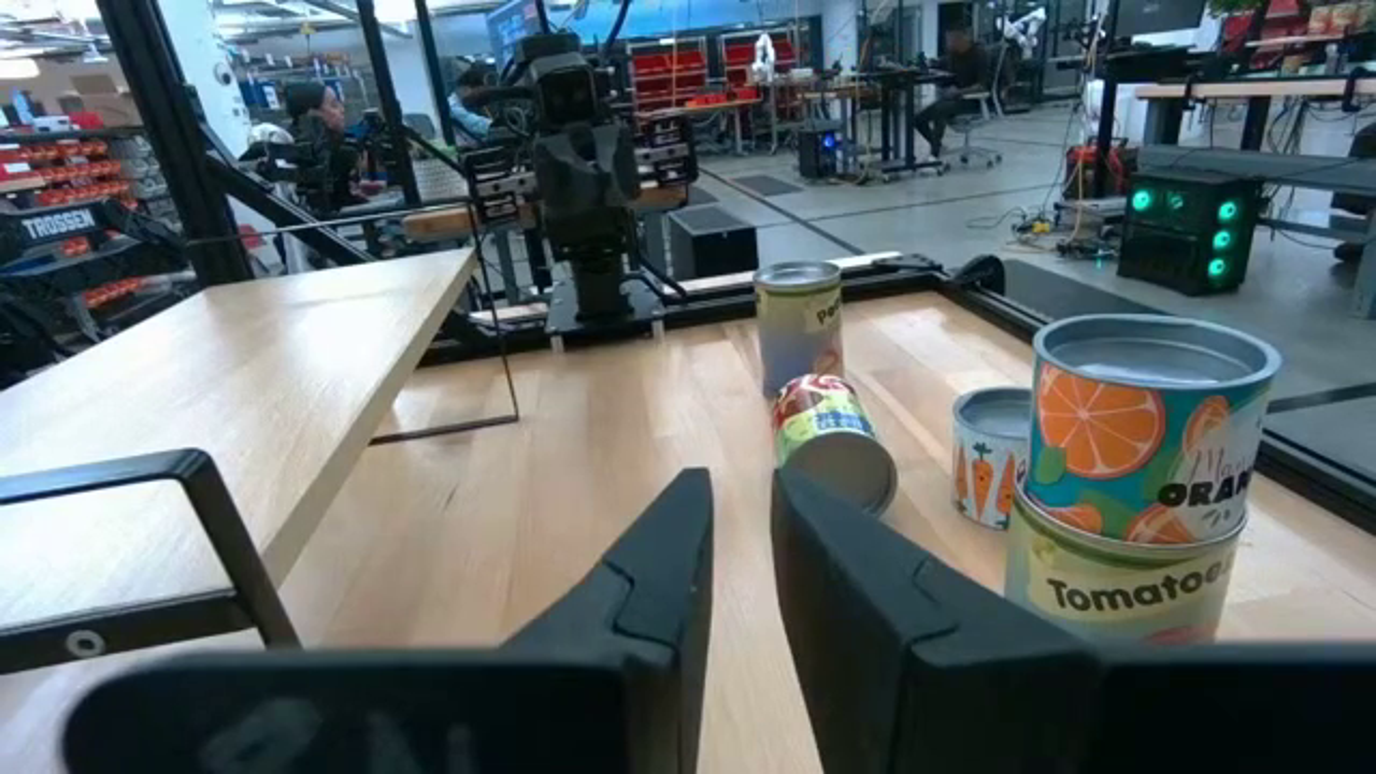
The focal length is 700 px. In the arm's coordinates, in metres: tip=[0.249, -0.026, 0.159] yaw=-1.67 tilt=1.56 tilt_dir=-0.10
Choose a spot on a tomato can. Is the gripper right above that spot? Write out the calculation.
Tomato can: at (828, 448)
Spot straight below the gripper: below the image
Offset right in the image ≈ 0.052 m
Offset up in the image ≈ 0.241 m
Image right, in the arm's axes = (cos(yaw), sin(yaw)) = (cos(-1.67), sin(-1.67)) = (-0.099, -0.995)
Image up, in the arm's axes = (-sin(yaw), cos(yaw)) = (0.995, -0.099)
Move = offset right · image right + offset up · image up = 0.052 · (-0.099, -0.995) + 0.241 · (0.995, -0.099) = (0.235, -0.076) m
New position = tip + move = (0.249, -0.026) + (0.235, -0.076) = (0.484, -0.102) m
Length of the move = √(0.235² + (-0.076)²) = 0.247 m
Lined up (within 0.02 m)? 0.247 ≥ 0.02, so no
